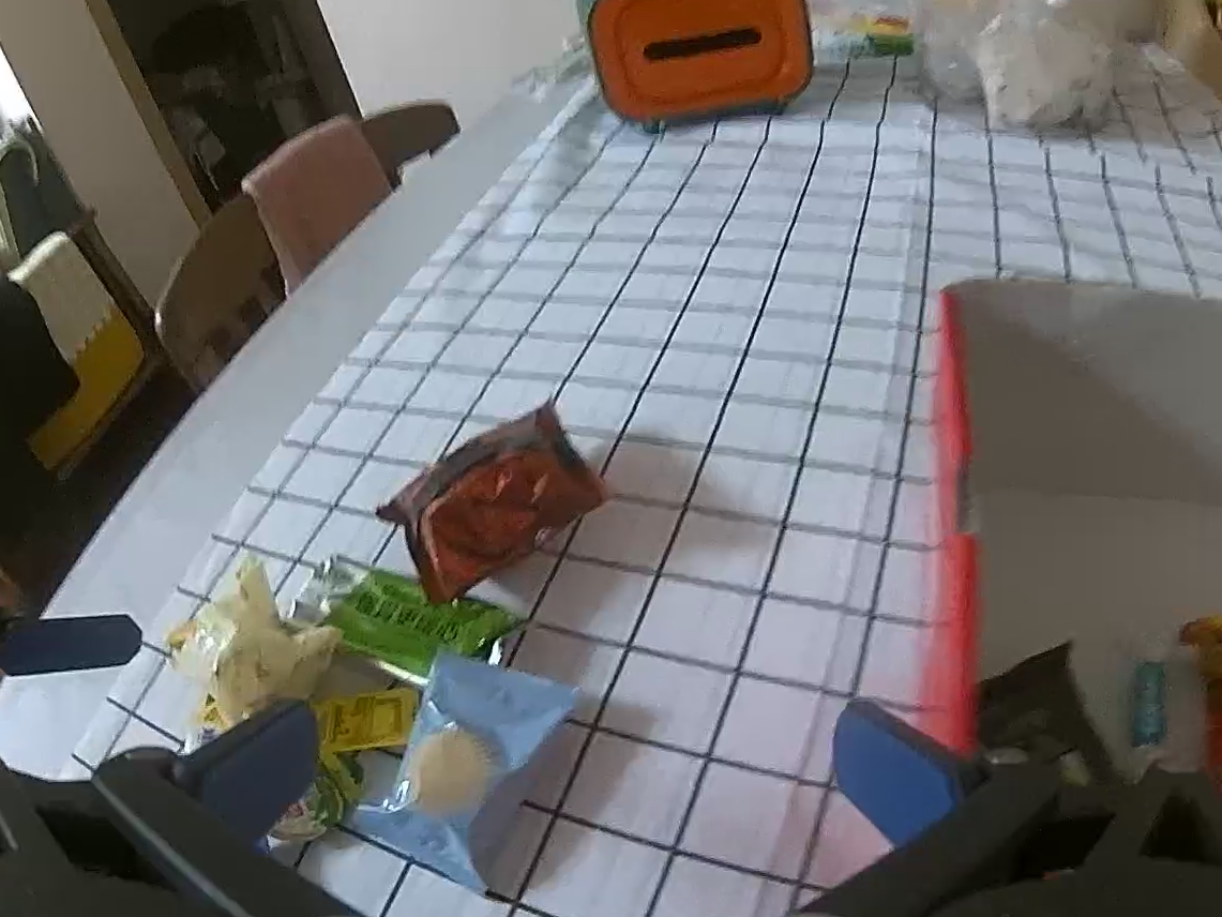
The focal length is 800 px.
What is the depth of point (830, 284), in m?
0.454
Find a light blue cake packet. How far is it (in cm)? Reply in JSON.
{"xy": [480, 727], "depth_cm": 29.5}
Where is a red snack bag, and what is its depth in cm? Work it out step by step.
Position in the image: (492, 500)
Edges: (411, 554), (573, 448)
Apparent span = sqrt((573 - 411)^2 + (554 - 448)^2) = 194 px
True span: about 8.5 cm
Distance from the camera = focal length * true span / apparent span = 800 * 8.5 / 194 = 35.1 cm
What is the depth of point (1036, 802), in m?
0.073
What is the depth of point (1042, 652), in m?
0.249
